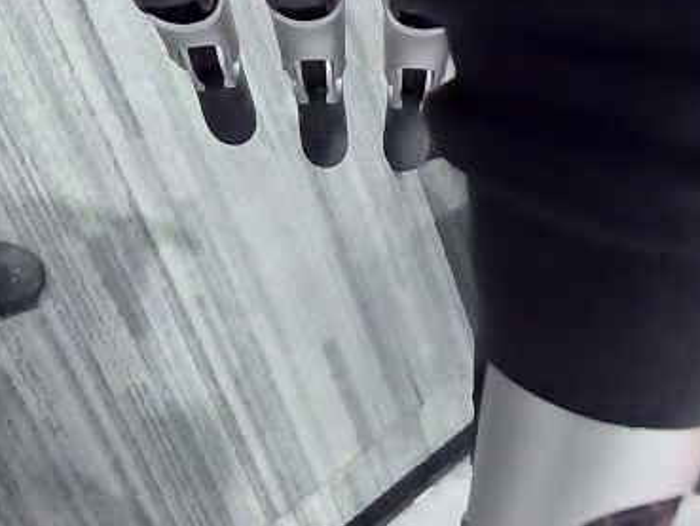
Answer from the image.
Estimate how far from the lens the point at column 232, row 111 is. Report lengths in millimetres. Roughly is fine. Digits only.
172

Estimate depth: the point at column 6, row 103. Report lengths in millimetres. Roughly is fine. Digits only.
582

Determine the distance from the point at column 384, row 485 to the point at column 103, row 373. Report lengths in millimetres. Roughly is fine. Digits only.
397

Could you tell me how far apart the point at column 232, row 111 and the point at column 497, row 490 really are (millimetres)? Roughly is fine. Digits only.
130

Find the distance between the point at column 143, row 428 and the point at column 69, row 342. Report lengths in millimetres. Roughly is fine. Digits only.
116

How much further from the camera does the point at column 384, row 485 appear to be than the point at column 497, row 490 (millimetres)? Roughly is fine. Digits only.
724

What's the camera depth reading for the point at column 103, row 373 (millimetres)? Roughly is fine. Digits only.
624

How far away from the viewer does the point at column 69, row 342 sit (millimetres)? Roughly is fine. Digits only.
609

